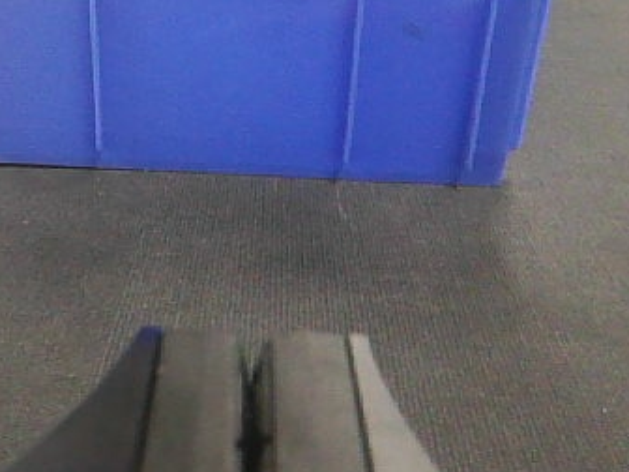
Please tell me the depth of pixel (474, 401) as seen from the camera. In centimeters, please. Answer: Pixel (474, 401) appears at a camera distance of 34.3 centimeters.
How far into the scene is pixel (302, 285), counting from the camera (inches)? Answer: Relative to the camera, pixel (302, 285) sits at a depth of 16.0 inches.
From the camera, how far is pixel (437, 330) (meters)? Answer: The camera sees pixel (437, 330) at a depth of 0.385 meters.
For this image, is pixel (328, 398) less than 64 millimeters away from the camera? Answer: No.
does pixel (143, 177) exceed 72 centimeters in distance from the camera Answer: No.
